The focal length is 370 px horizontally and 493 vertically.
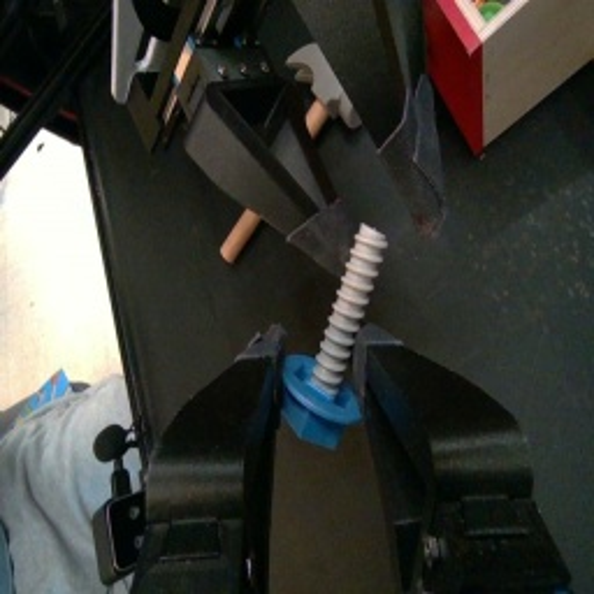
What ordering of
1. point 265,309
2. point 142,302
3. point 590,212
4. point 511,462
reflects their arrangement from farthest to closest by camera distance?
point 142,302 > point 265,309 > point 590,212 > point 511,462

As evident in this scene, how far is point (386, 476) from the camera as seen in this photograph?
0.356ft

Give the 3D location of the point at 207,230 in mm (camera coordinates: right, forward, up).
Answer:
(-89, 366, 51)

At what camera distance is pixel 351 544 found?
25.5 centimetres

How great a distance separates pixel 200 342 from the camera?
13.63 inches

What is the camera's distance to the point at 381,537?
24.7cm

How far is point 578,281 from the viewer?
0.222m

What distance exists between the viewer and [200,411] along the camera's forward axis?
3.38 inches

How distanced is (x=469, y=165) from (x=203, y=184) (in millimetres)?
253

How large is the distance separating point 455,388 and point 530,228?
0.642ft

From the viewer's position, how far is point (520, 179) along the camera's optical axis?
0.245m

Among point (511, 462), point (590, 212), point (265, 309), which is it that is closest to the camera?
point (511, 462)

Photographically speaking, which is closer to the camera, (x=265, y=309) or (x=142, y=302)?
(x=265, y=309)

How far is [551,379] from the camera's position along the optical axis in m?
0.220

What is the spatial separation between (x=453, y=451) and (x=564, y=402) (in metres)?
0.194

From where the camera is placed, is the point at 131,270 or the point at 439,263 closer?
the point at 439,263

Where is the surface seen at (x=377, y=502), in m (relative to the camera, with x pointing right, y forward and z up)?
(0.056, 0.252, -0.106)

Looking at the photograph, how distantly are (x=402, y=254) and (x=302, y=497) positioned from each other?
15.7 cm

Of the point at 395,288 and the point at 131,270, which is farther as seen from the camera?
the point at 131,270

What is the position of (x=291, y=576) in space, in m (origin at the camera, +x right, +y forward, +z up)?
(-0.004, 0.270, -0.156)

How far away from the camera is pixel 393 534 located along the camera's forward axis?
3.97 inches

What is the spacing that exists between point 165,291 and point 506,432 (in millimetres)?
354

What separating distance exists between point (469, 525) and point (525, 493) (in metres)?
0.013
